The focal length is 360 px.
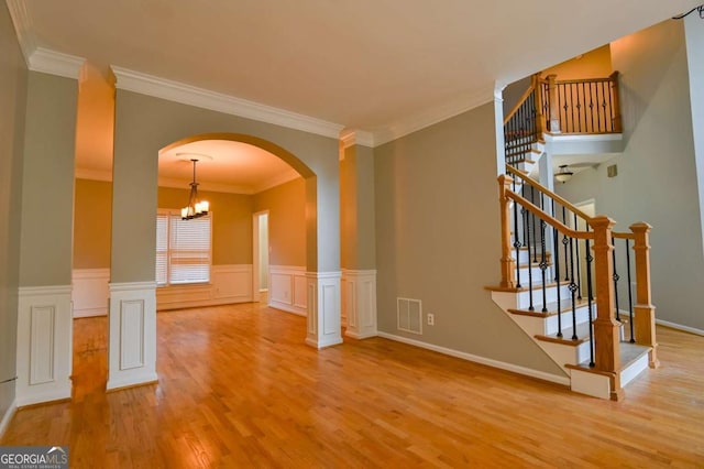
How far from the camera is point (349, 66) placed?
317 centimetres

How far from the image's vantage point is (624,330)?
4051 millimetres

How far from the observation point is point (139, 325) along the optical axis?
3.12 meters

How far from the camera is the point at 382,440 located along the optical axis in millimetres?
2139

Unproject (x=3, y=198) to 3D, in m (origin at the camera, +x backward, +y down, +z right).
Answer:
(-2.28, -0.23, -2.23)

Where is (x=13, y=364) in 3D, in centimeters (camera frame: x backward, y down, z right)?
(-259, 95, -246)

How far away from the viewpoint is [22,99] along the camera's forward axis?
106 inches

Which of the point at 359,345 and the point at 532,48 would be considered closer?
the point at 532,48

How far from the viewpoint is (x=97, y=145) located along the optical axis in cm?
528

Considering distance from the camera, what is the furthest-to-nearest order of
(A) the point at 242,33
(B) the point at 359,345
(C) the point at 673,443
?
(B) the point at 359,345, (A) the point at 242,33, (C) the point at 673,443

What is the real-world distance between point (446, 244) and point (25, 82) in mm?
4056

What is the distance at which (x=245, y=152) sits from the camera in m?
5.65

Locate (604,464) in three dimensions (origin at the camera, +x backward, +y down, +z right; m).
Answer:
(-1.87, 1.20, 1.33)

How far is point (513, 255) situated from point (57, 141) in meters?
4.30

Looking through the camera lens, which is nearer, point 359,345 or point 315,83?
point 315,83

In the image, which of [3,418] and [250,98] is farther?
[250,98]

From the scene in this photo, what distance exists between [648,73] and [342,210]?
517cm

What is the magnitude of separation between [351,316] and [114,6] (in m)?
3.94

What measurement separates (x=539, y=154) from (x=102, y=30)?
5.77 meters

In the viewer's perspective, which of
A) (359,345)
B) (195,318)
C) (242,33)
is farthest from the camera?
(195,318)

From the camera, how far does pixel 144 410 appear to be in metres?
2.62

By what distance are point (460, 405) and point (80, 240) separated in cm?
736

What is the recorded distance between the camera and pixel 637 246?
3549mm
